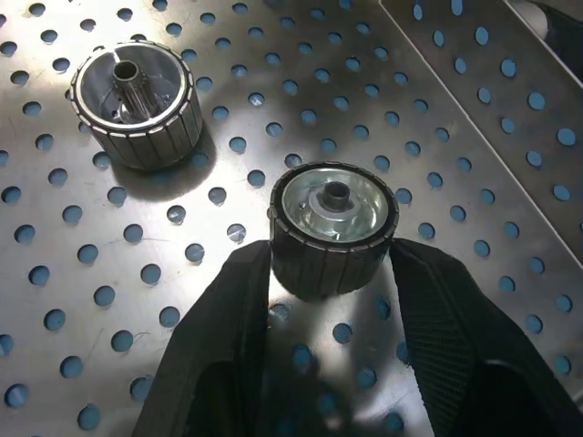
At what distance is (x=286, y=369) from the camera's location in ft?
0.356

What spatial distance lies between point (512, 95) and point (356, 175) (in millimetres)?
81

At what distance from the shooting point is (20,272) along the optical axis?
0.371 ft

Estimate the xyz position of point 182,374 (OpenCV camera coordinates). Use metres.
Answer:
(-0.018, 0.026, 0.061)

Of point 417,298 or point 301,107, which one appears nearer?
point 417,298

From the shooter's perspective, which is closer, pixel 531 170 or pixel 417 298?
pixel 417 298

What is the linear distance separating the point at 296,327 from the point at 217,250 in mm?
36

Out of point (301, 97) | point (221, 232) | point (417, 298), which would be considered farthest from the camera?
point (301, 97)

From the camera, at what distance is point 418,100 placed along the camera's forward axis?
0.478 feet

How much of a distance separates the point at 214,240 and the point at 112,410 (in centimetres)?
5.7

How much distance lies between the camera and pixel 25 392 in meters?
0.103

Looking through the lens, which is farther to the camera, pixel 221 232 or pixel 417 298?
pixel 221 232

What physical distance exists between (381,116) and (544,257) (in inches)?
3.12

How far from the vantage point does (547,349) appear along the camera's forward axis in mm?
117

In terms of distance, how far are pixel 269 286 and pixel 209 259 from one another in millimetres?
22

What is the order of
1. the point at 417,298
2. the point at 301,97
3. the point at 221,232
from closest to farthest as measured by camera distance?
the point at 417,298 < the point at 221,232 < the point at 301,97

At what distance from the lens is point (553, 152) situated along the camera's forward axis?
133mm

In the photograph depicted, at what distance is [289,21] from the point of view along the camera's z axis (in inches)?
6.08

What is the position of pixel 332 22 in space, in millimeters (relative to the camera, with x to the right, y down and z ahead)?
(18, -88, 156)

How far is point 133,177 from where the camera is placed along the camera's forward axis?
126 millimetres

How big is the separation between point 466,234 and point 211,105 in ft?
0.349

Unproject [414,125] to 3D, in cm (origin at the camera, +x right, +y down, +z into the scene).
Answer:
(4.9, -3.9, 14.2)

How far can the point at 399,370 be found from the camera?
110 millimetres
